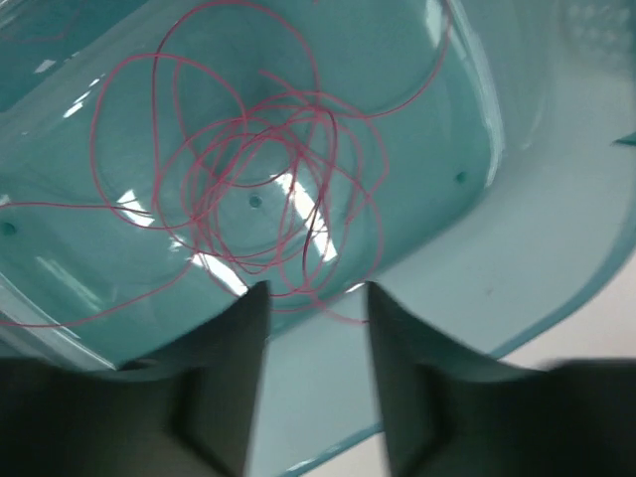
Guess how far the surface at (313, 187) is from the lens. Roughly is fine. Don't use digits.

nine inches

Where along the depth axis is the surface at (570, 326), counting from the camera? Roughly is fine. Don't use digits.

fourteen inches

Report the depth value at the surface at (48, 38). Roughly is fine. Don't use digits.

seven inches

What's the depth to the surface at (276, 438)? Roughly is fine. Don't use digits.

nine inches

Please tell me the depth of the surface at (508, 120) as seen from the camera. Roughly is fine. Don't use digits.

nine inches

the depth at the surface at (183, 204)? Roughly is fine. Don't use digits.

nine inches

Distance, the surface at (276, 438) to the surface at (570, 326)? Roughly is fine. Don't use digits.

eleven inches

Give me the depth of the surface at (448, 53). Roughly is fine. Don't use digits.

nine inches

